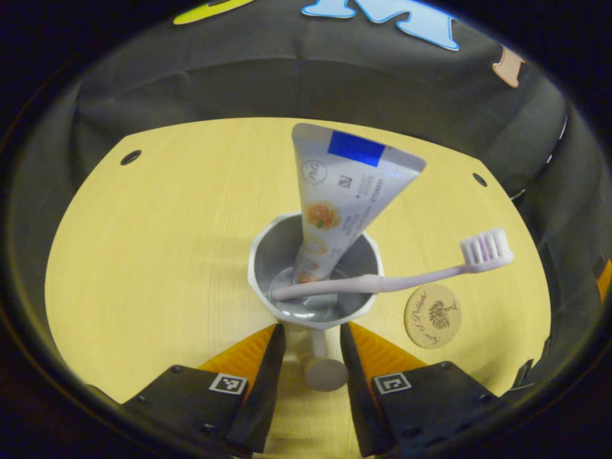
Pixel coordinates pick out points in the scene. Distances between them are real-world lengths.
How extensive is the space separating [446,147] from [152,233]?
2.493ft

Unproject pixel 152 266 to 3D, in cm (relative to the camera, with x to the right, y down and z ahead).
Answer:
(-19.6, 5.1, 20.2)

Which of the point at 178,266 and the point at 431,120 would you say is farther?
the point at 431,120

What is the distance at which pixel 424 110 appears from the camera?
379 mm

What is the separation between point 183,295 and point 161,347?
82 mm

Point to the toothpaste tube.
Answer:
[347,185]

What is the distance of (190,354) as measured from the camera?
15.4 cm

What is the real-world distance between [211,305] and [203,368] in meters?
0.130

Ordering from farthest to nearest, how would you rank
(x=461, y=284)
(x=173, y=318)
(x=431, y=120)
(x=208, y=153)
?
(x=431, y=120), (x=208, y=153), (x=461, y=284), (x=173, y=318)

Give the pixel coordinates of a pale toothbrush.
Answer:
[416,278]

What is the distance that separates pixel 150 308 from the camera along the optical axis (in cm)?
17.3

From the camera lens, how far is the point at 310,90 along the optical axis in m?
0.373

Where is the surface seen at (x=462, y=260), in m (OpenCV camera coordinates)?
(0.256, 0.056, 0.259)

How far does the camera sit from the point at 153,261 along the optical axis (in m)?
0.206

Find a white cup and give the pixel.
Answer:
[263,280]

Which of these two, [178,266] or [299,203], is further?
[299,203]

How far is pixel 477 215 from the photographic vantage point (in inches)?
12.77

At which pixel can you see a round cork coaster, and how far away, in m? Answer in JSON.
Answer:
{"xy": [433, 315], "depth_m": 0.202}

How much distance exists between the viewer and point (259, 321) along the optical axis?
7.43 inches

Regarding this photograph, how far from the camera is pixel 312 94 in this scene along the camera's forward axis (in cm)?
38.3

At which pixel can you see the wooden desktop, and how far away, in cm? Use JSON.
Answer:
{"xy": [160, 242], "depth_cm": 22.1}

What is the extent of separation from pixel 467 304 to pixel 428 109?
521 millimetres
